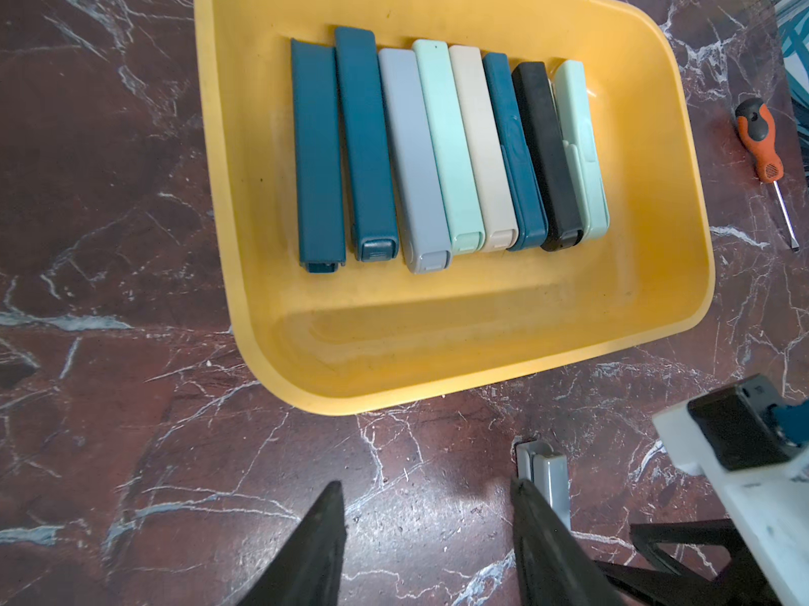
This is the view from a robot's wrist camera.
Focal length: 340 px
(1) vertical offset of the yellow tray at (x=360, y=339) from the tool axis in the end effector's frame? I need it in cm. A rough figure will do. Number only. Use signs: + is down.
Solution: 4
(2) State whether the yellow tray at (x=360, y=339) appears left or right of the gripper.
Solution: left
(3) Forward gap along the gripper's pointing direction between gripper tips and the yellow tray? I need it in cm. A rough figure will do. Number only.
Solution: 14
